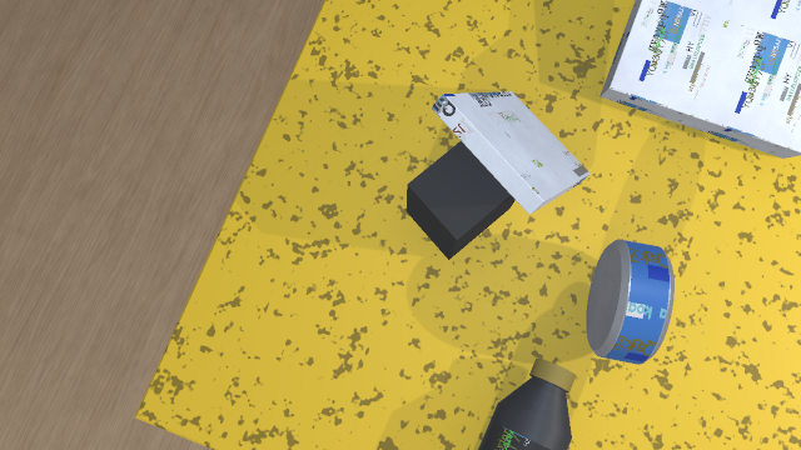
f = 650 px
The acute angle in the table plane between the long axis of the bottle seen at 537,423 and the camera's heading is 25°.
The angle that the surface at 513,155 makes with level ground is 53°.
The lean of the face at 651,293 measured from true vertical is 89°.
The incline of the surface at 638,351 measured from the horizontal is 60°.
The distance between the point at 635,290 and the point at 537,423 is 4.3 inches.
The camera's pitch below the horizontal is 77°.
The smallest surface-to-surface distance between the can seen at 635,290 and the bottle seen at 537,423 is 0.8 inches.
